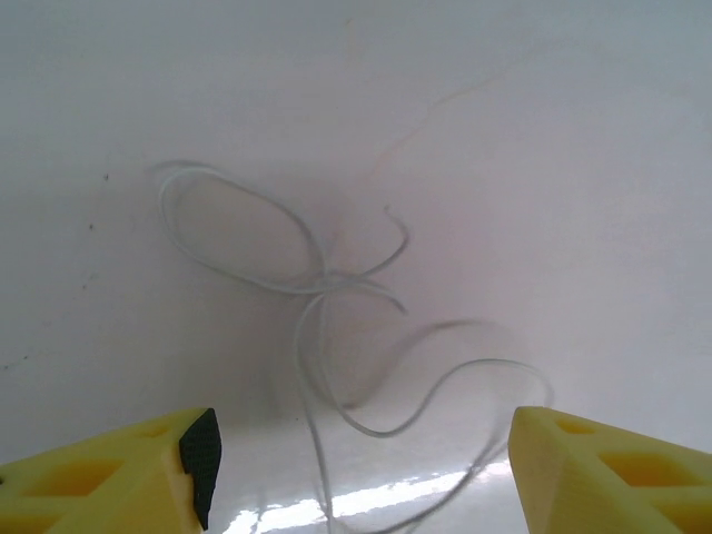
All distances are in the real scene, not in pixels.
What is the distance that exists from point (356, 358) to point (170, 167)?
0.088 m

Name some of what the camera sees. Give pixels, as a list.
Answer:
- whitish cable (324, 279)

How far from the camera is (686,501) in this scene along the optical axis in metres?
0.058

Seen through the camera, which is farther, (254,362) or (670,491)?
(254,362)

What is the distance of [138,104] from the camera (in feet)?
0.462

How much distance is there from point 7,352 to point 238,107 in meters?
0.103

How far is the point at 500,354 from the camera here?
16.2cm

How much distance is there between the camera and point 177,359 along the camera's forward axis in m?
0.138

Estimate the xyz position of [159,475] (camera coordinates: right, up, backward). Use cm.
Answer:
(-3.2, -3.4, -7.0)

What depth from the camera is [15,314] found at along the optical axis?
129mm

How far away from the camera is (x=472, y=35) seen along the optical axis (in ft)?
0.556

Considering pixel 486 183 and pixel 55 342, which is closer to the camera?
pixel 55 342

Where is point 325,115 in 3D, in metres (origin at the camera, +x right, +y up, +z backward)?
(-0.011, 0.053, -0.154)

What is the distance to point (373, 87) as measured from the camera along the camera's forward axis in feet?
0.521

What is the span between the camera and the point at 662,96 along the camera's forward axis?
0.615ft

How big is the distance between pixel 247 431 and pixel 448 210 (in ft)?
0.338

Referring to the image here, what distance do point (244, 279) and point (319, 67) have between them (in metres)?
0.080

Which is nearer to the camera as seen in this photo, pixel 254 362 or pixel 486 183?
pixel 254 362
